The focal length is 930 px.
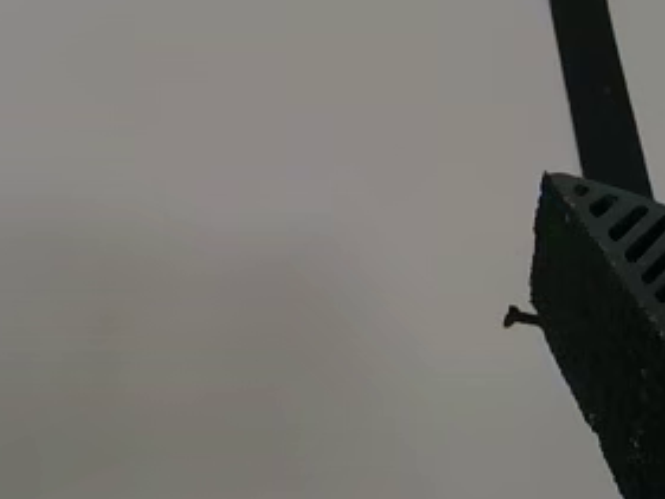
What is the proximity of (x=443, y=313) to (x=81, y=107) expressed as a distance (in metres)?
0.165

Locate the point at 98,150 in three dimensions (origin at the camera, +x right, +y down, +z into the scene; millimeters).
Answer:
(-90, -38, 352)

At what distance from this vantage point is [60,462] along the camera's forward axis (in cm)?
28.1

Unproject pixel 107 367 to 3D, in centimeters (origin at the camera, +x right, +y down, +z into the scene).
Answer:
(-7.3, 3.8, 30.0)

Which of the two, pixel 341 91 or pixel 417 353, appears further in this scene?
pixel 341 91

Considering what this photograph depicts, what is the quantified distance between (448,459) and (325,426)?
39 millimetres

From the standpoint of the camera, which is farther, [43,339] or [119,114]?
[119,114]

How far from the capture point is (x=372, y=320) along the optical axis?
31.3cm

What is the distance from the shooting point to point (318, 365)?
0.303 meters

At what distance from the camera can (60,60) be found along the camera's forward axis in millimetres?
378

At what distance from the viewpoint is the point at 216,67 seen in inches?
14.92

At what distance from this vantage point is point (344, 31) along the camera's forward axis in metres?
0.393

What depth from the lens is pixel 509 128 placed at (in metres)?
0.363

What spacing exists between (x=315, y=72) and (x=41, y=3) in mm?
127

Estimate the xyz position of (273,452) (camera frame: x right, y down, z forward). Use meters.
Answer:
(-0.018, 0.062, 0.285)

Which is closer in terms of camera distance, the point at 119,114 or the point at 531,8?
the point at 119,114

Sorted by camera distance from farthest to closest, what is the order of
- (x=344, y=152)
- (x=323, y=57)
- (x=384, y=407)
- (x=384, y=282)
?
(x=323, y=57) → (x=344, y=152) → (x=384, y=282) → (x=384, y=407)

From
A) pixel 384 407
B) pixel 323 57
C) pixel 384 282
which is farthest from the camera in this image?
pixel 323 57

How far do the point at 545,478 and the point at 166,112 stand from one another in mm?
195

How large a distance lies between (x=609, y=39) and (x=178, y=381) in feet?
0.762

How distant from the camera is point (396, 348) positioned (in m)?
0.307

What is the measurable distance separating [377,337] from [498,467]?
0.056 metres

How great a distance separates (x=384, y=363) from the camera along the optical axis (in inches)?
11.98
